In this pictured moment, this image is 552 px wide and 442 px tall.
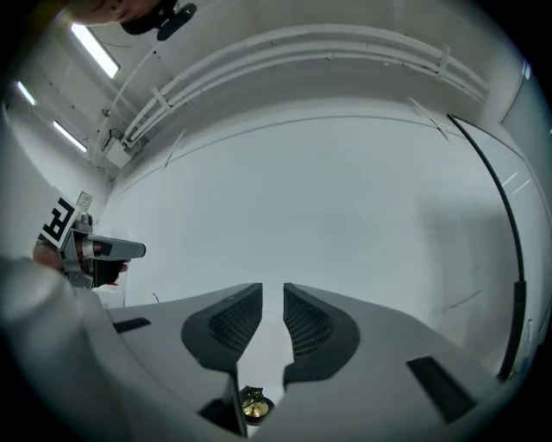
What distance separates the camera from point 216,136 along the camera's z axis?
99.7 centimetres

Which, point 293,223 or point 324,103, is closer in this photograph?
point 293,223

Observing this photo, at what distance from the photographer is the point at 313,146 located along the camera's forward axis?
2.103ft

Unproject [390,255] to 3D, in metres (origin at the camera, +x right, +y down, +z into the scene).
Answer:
(0.400, 0.126, 0.359)

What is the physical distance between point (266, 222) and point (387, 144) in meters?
0.78

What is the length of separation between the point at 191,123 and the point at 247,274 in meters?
2.26

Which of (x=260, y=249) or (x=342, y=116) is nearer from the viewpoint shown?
(x=260, y=249)

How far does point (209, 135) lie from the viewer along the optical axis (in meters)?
1.07

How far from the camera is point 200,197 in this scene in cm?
72.2

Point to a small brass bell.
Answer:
(252,405)

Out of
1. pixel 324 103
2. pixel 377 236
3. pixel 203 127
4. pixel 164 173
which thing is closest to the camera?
pixel 377 236

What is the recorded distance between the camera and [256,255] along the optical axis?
0.49 m

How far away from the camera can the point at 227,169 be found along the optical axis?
29.58 inches

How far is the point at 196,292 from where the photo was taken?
19.47 inches

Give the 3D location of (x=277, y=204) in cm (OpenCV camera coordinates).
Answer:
(0.8, -6.3, 55.6)

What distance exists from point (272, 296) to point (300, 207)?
35.3 cm

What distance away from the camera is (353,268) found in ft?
1.26

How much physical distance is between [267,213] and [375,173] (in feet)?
1.72
